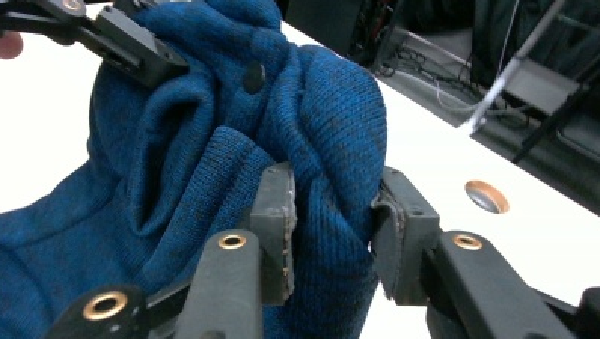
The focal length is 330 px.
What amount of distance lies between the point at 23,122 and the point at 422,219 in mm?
352

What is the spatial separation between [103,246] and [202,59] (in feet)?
0.388

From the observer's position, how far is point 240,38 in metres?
0.139

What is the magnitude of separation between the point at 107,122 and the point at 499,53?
6.932 ft

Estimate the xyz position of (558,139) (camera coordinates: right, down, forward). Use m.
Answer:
(0.770, -0.090, 0.967)

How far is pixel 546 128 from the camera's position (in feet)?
3.318

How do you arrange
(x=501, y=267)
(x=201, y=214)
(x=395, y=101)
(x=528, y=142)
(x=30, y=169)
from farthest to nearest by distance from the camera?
(x=528, y=142), (x=395, y=101), (x=30, y=169), (x=201, y=214), (x=501, y=267)

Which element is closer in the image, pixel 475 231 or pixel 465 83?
pixel 475 231

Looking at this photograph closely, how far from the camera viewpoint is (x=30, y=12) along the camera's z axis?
0.118 m

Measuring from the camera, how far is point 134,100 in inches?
6.32

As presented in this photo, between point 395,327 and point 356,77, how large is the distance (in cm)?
19.8

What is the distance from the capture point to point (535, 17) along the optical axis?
1.593 meters

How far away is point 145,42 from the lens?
12.2 cm

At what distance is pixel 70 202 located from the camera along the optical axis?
19.5cm

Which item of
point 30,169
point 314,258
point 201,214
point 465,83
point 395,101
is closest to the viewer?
point 314,258

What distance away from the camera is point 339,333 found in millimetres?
97

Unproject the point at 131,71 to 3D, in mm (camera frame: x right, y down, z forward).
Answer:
(-67, -39, 130)

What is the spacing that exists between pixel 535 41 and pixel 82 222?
1.667 meters

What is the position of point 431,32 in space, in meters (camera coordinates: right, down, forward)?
(0.878, -0.913, 2.171)

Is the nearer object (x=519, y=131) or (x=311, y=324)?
(x=311, y=324)

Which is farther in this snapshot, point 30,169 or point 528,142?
point 528,142

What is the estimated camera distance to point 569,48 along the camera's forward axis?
1508 mm
